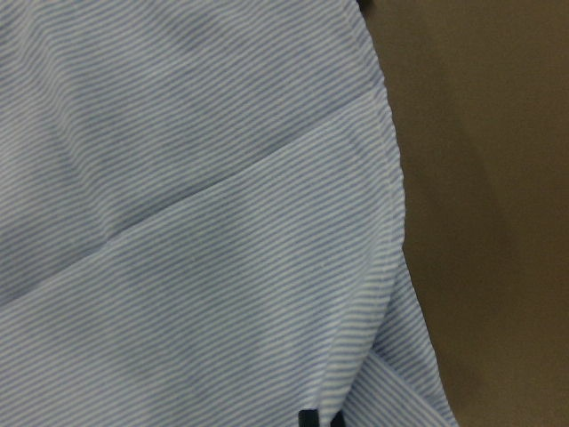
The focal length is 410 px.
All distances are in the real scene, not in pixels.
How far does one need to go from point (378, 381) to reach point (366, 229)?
0.06 meters

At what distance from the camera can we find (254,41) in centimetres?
16.4

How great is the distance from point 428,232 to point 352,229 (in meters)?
0.04

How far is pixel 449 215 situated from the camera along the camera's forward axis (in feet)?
0.57

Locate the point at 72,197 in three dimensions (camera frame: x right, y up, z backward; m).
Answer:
(-0.085, 0.006, -0.165)

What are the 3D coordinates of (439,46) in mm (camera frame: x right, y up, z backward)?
(66, 71, -177)

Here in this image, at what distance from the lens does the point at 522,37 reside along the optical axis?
6.95 inches

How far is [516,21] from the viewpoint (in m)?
0.18

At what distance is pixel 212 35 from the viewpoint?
0.17 metres

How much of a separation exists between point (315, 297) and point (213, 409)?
0.192 feet

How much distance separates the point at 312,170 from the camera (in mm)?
164

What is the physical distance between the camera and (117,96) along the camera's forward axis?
0.17 meters

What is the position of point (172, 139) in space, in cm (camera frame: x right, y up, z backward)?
(-4.6, 3.0, -16.7)

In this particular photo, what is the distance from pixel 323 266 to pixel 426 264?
45 mm

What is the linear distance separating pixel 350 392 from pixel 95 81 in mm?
159

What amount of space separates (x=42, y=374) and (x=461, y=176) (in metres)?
0.19

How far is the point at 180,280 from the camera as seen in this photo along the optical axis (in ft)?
0.52

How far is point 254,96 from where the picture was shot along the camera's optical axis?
0.17 m
